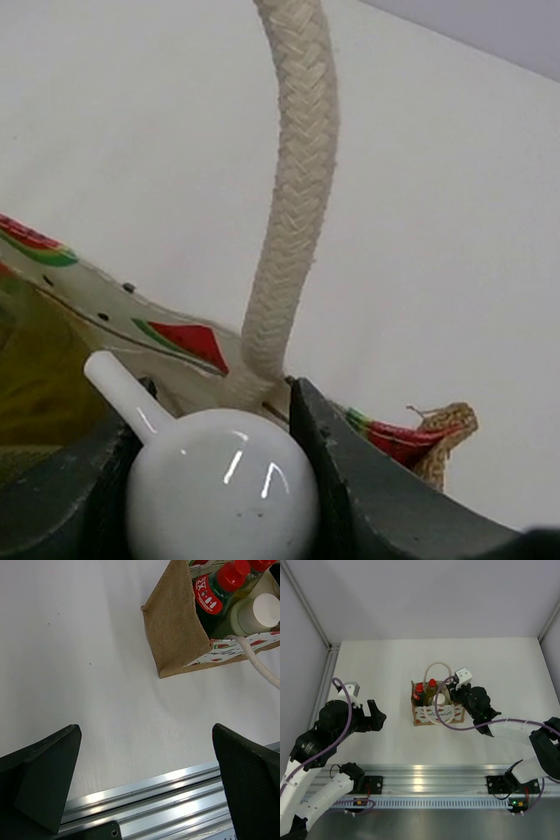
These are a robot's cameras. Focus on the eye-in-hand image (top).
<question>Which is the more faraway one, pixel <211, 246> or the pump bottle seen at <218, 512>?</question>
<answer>pixel <211, 246></answer>
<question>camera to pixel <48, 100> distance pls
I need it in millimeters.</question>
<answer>approx. 410 mm</answer>
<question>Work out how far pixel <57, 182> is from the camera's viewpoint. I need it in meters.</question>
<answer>approx. 0.373 m</answer>
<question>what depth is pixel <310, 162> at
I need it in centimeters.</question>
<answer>approx. 11.6 cm</answer>
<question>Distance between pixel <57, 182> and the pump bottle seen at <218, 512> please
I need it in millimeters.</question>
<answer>approx. 312 mm</answer>
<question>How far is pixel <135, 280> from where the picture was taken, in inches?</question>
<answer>approx. 13.5 in</answer>
